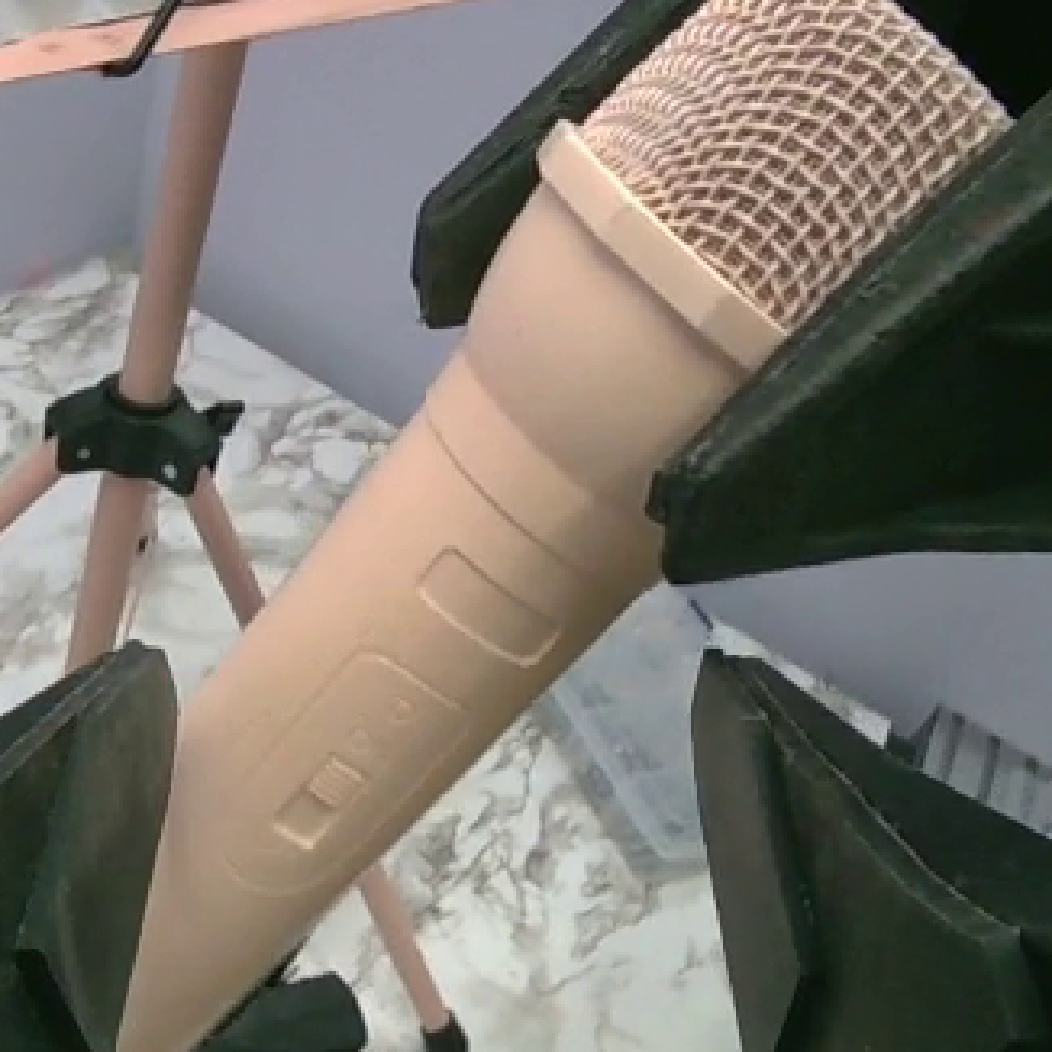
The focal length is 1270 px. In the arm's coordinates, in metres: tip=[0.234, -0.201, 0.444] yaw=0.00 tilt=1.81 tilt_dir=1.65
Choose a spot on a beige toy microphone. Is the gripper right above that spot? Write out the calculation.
Beige toy microphone: at (789, 124)
Spot straight below the gripper: (431, 685)
Offset right in the picture ≈ 0.014 m
Offset up in the picture ≈ 0.007 m
Picture right, in the arm's axes = (cos(yaw), sin(yaw)) = (cos(0.00), sin(0.00)) = (1.000, 0.000)
Picture up, in the arm's axes = (-sin(yaw), cos(yaw)) = (0.000, 1.000)
Move = offset right × picture right + offset up × picture up = 0.014 × (1.000, 0.000) + 0.007 × (0.000, 1.000) = (0.014, 0.007) m
Target = tip + move = (0.234, -0.201) + (0.014, 0.007) = (0.248, -0.194) m
Length of the move = √(0.014² + 0.007²) = 0.016 m
Lined up (within 0.02 m)? 0.016 < 0.02, so yes
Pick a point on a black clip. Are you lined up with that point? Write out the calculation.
Black clip: at (101, 430)
Spot straight below the gripper: (431, 685)
Offset right in the picture ≈ -0.085 m
Offset up in the picture ≈ 0.280 m
Picture right, in the arm's axes = (cos(yaw), sin(yaw)) = (cos(0.00), sin(0.00)) = (1.000, 0.000)
Picture up, in the arm's axes = (-sin(yaw), cos(yaw)) = (0.000, 1.000)
Move = offset right × picture right + offset up × picture up = -0.085 × (1.000, 0.000) + 0.280 × (0.000, 1.000) = (-0.085, 0.280) m
Target = tip + move = (0.234, -0.201) + (-0.085, 0.280) = (0.149, 0.079) m
Length of the move = √((-0.085)² + 0.280²) = 0.293 m
Lined up (within 0.02 m)? 0.293 ≥ 0.02, so no
